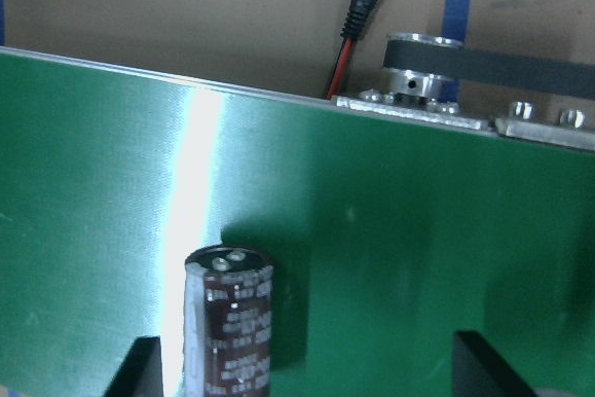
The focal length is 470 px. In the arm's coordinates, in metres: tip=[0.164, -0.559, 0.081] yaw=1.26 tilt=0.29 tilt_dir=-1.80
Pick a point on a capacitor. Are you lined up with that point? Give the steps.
Capacitor: pixel (228, 278)
Spot straight below the gripper: (311, 327)
Offset right in the picture ≈ -0.021 m
Offset up in the picture ≈ 0.027 m
Picture right, in the arm's axes = (cos(yaw), sin(yaw)) = (cos(1.26), sin(1.26)) = (0.306, 0.952)
Picture up, in the arm's axes = (-sin(yaw), cos(yaw)) = (-0.952, 0.306)
Move = offset right × picture right + offset up × picture up = -0.021 × (0.306, 0.952) + 0.027 × (-0.952, 0.306) = (-0.032, -0.012) m
New position = tip + move = (0.164, -0.559) + (-0.032, -0.012) = (0.132, -0.571) m
Length of the move = √((-0.032)² + (-0.012)²) = 0.034 m
Lined up (within 0.02 m)? 0.034 ≥ 0.02, so no
